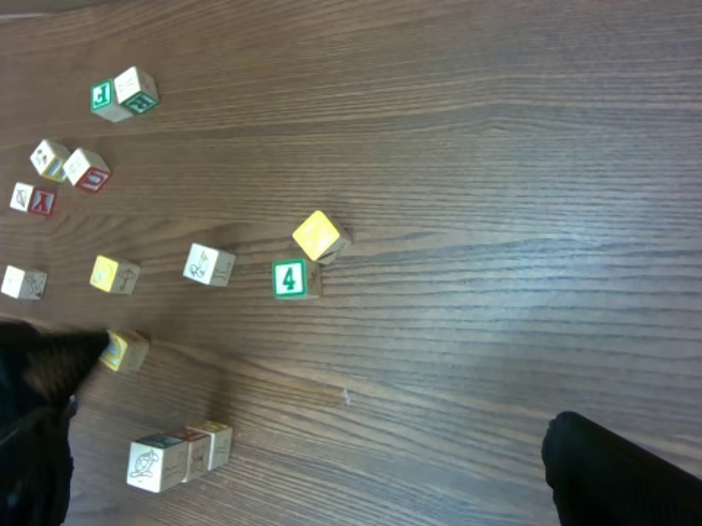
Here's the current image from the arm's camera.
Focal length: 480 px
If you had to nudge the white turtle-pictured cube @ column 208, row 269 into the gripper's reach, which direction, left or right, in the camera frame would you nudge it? right
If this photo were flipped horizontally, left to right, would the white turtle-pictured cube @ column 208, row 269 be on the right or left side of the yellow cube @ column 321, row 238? right
